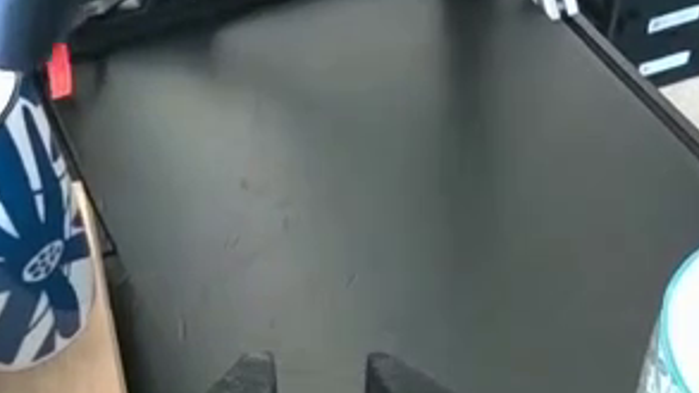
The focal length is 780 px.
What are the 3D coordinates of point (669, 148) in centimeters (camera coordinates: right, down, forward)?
(15.5, -2.2, 40.4)

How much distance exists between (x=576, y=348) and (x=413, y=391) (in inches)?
9.97

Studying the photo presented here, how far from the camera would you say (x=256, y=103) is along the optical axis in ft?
1.494

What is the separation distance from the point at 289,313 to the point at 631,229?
0.524ft

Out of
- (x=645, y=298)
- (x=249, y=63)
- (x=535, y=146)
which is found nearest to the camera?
(x=645, y=298)

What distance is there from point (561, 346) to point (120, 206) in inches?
9.08

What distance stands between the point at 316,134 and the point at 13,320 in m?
0.224

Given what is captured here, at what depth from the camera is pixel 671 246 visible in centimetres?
36.1

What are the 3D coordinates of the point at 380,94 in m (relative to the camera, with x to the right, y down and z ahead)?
(0.016, -0.058, 0.453)

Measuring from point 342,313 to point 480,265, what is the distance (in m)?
0.067

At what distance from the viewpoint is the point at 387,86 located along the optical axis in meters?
0.458

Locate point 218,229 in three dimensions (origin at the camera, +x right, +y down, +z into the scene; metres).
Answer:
(-0.067, 0.017, 0.387)

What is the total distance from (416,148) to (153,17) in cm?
21.5

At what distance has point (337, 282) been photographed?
0.359 meters

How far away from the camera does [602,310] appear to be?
33.9 cm

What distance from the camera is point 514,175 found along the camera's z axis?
1.312 ft

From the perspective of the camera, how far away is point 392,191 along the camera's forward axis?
39.8cm

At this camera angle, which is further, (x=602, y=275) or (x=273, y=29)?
(x=273, y=29)

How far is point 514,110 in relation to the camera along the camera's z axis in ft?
1.423

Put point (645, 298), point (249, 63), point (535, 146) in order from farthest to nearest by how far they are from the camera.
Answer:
1. point (249, 63)
2. point (535, 146)
3. point (645, 298)

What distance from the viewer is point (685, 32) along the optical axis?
0.662 metres

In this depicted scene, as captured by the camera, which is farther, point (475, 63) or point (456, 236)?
point (475, 63)

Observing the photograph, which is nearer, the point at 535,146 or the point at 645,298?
the point at 645,298
